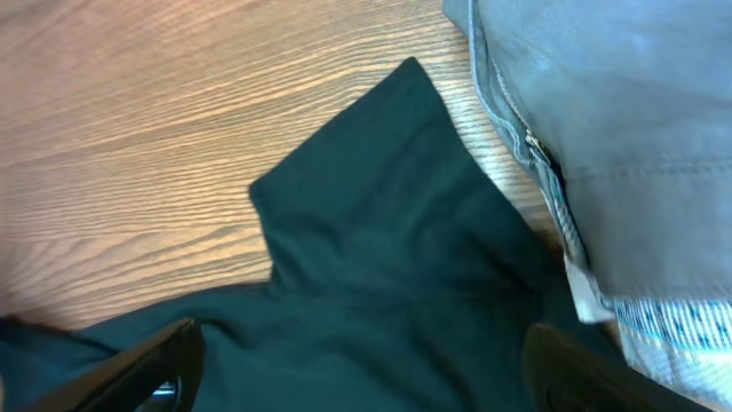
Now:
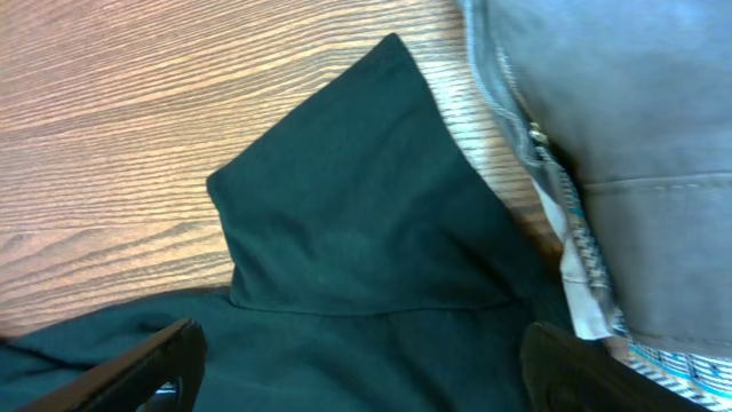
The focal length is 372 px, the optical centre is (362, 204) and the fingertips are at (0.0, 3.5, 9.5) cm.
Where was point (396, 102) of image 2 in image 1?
[415, 116]
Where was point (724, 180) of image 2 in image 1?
[665, 167]
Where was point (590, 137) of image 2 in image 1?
[564, 138]
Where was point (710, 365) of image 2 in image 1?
[673, 319]
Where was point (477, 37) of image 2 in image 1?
[479, 61]
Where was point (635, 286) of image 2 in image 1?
[600, 252]
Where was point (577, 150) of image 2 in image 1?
[556, 148]
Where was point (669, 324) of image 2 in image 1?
[626, 278]
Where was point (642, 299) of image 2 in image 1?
[606, 261]
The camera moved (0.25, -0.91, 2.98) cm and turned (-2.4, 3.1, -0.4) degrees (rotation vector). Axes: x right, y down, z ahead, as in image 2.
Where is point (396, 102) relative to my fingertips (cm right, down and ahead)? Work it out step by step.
Match in image 1: (415, 116)
Lens distortion: small
With the camera's turn undone = (415, 116) rotated by (2.4, -3.1, 0.4) degrees = (396, 100)
Shift in y = 100 - 102 = -2 px, too small to triangulate
Depth ≈ 22.0 cm
Right of the camera = (x - centre x) * depth / focal length = (396 - 362) * 22.0 / 372 = 2.0 cm
Down from the camera = (y - centre y) * depth / focal length = (102 - 204) * 22.0 / 372 = -6.0 cm
From the fingertips = (right, down, depth) - fingertips = (2.0, -6.0, 22.0) - (0.0, 3.5, 9.5) = (2.0, -9.5, 12.5) cm
Would closing now pinch that exact spot? no
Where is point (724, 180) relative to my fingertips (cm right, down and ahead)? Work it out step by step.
Match in image 1: (665, 167)
Lens distortion: small
With the camera's turn undone = (665, 167) rotated by (2.4, -3.1, 0.4) degrees = (635, 155)
Shift in x = 635 - 724 = -89 px
Pixels from centre = 635 - 362 = 273 px
Depth = (focal length * move right - pixels from centre * move ahead) / shift = (372 * 0.25 - 273 * 2.98) / (-89) = (93 - 813.54) / (-89) = -720.54 / (-89) = 8.1 cm
Right of the camera = (x - centre x) * depth / focal length = (724 - 362) * 8.1 / 372 = 7.9 cm
Down from the camera = (y - centre y) * depth / focal length = (180 - 204) * 8.1 / 372 = -0.5 cm
From the fingertips = (right, down, depth) - fingertips = (7.9, -0.5, 8.1) - (0.0, 3.5, 9.5) = (7.9, -4.0, -1.4) cm
Would closing now pinch that exact spot? no
